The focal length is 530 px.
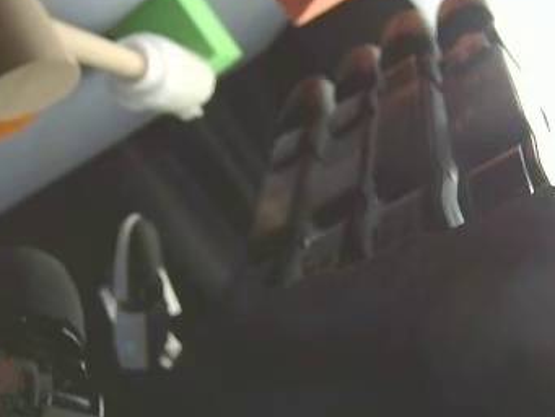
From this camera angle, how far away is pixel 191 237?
34.28 inches

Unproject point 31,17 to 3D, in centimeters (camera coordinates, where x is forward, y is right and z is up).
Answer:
(18.5, -8.4, 6.5)

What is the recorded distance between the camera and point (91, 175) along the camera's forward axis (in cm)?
84.5

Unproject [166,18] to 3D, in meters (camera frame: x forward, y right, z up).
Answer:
(0.396, -0.082, 0.140)

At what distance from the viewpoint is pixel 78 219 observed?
832 mm

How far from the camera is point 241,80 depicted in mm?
905

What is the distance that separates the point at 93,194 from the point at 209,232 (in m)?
0.185

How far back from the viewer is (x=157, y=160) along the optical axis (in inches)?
34.44

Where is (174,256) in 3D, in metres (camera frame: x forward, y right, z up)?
(0.860, -0.161, -0.075)

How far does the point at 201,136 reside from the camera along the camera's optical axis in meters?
0.881

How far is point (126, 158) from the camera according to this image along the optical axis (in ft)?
2.827

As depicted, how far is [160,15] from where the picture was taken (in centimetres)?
39.7

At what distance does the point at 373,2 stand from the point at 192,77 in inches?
18.02

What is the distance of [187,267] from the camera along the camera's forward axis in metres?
0.863
